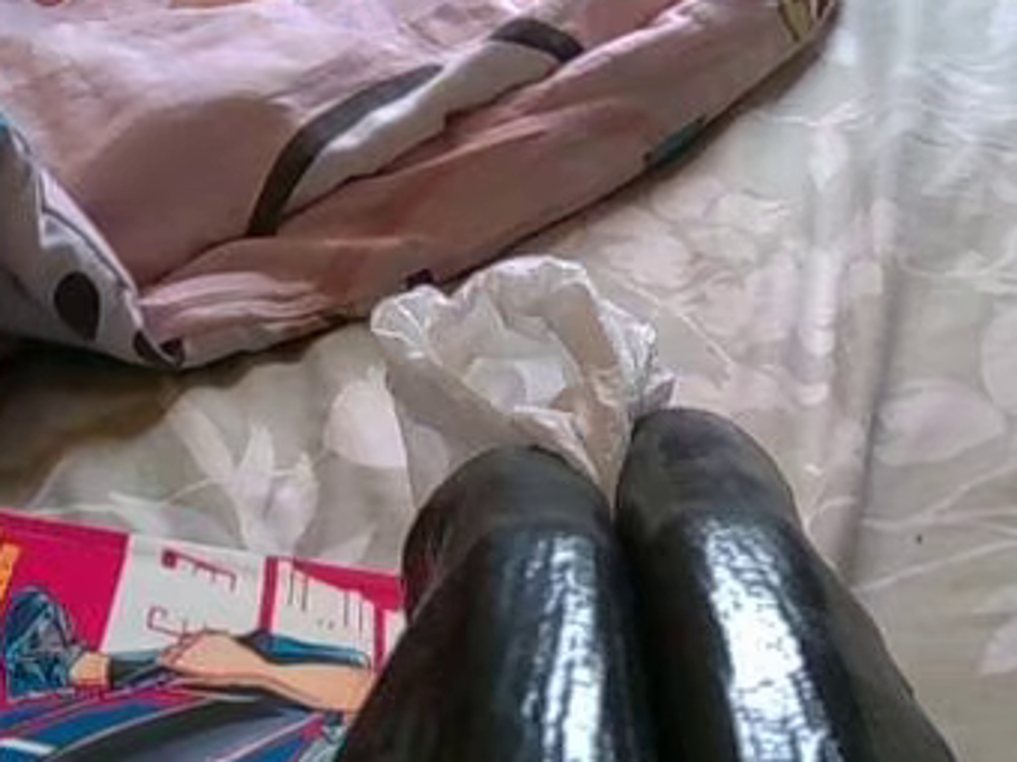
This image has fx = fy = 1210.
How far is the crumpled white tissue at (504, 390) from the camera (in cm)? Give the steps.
Actual span ≈ 2.8 cm
Opposite edges: (400, 419), (657, 349)
Span in pixels = sqrt((657 - 400)^2 + (419 - 349)^2) = 266 px
Depth = focal length * actual span / span in pixels = 1210 * 2.8 / 266 = 12.7 cm
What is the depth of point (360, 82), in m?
0.42
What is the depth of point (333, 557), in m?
0.34
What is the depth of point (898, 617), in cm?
30.4
